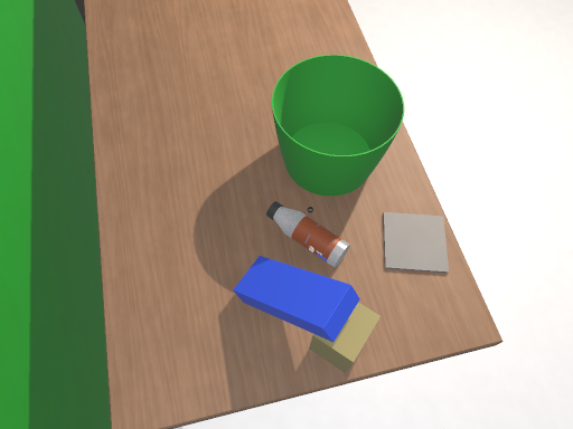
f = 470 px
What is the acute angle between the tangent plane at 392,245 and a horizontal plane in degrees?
0°
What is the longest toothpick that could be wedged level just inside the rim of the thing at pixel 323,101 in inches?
8.0 in
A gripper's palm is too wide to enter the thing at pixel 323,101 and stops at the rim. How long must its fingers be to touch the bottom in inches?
5.8 in
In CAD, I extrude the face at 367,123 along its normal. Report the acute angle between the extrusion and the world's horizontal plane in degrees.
10°
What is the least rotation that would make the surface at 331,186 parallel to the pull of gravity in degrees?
10°
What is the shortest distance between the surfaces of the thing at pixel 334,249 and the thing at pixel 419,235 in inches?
2.4 in
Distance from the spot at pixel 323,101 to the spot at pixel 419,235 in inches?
11.7 in
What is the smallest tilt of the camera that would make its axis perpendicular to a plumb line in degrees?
62°
